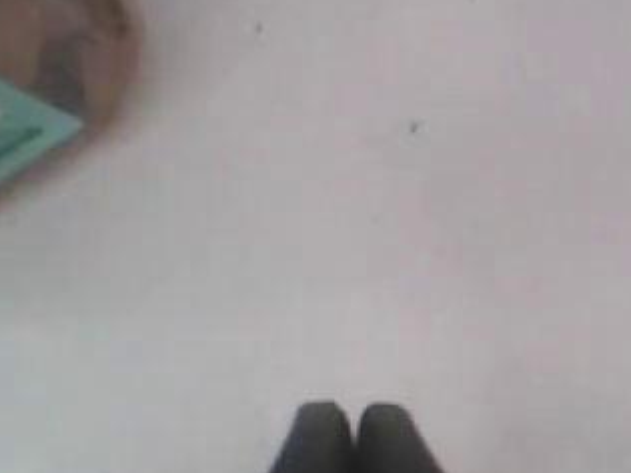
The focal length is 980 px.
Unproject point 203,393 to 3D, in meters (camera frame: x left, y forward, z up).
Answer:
(0.018, 0.162, -0.026)

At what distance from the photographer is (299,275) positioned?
0.16 m

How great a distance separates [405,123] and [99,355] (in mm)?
64

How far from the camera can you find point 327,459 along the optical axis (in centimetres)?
10.4

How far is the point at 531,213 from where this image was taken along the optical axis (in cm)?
15.5

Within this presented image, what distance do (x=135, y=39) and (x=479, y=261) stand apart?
2.87 inches

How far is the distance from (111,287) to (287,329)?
32 mm

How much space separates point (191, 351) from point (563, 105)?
7.3cm

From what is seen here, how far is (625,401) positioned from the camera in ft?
0.48

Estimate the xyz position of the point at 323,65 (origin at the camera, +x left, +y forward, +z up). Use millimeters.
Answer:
(-1, 168, 29)

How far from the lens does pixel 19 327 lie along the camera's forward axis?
17.1cm

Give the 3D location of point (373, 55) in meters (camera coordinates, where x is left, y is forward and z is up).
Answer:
(-0.010, 0.166, 0.031)

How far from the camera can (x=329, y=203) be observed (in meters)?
0.16

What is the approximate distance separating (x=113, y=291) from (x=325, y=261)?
3.7cm

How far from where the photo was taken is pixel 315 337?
0.522 feet

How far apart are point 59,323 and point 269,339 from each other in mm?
37

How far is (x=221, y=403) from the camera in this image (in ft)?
0.53

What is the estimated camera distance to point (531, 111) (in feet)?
0.52
